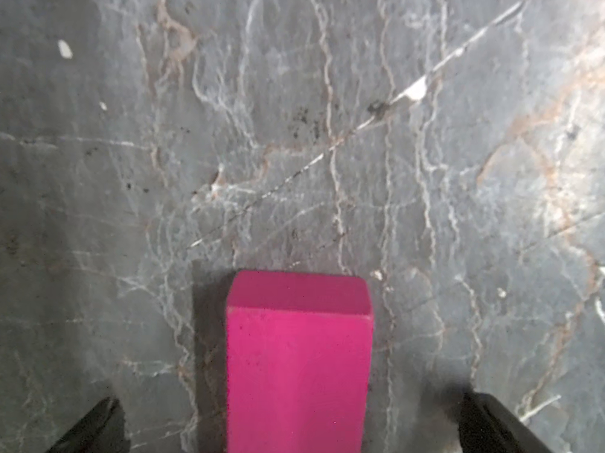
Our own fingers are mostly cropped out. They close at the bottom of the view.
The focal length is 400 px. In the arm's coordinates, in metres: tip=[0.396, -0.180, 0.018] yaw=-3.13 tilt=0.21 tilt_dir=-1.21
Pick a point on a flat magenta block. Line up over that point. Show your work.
Flat magenta block: pixel (297, 416)
Where the gripper would land: (296, 427)
Gap right in the picture ≈ 0.001 m
Gap up in the picture ≈ 0.012 m
Picture right, in the arm's axes = (cos(yaw), sin(yaw)) = (cos(-3.13), sin(-3.13)) = (-1.000, -0.012)
Picture up, in the arm's axes = (-sin(yaw), cos(yaw)) = (0.012, -1.000)
Move = gap right × picture right + gap up × picture up = 0.001 × (-1.000, -0.012) + 0.012 × (0.012, -1.000) = (-0.001, -0.012) m
Goal = tip + move = (0.396, -0.180) + (-0.001, -0.012) = (0.395, -0.192) m
Distance to move = √((-0.001)² + (-0.012)²) = 0.012 m
Lined up before the move (within 0.02 m)? 0.012 < 0.02, so yes
